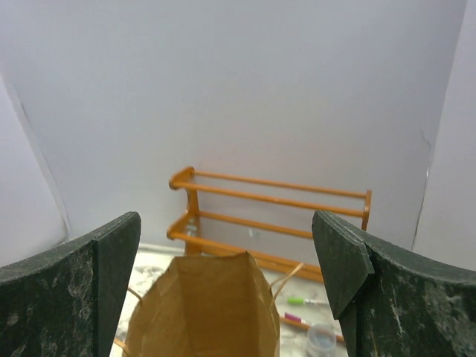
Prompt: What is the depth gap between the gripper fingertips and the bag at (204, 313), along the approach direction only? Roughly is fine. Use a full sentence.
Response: The approach-axis offset between the TCP and the bag at (204, 313) is 0.07 m.

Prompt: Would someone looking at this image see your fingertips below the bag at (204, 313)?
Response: No.

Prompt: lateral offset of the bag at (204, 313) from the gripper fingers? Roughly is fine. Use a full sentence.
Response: The TCP must translate sideways to align with the bag at (204, 313), by 0.05 m left.

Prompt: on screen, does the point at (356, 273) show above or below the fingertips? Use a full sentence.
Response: In the 2D image, the point at (356, 273) is below the fingertips.

